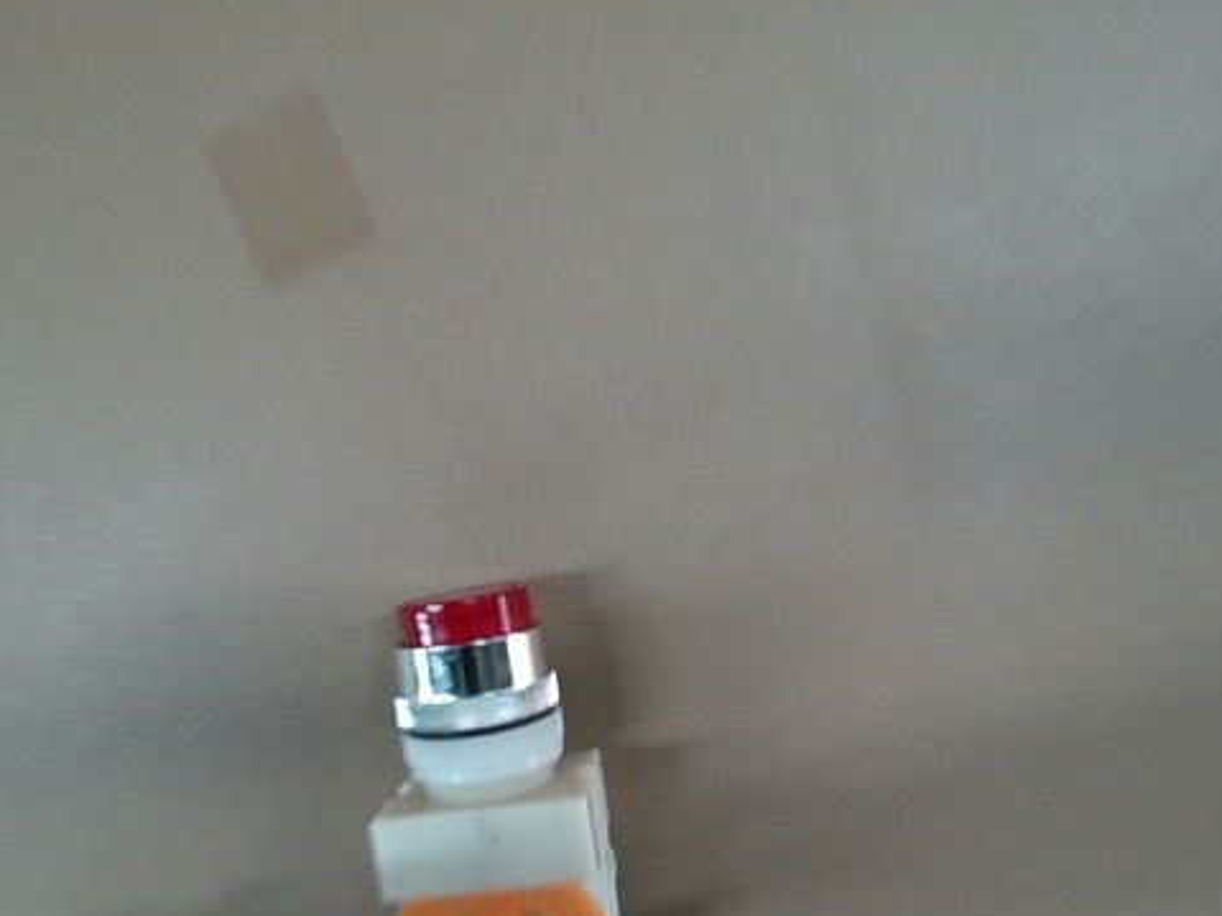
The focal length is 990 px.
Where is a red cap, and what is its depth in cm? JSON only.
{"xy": [468, 616], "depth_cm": 16.3}
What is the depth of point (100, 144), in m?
0.177
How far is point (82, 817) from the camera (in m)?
0.195
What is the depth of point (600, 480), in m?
0.178
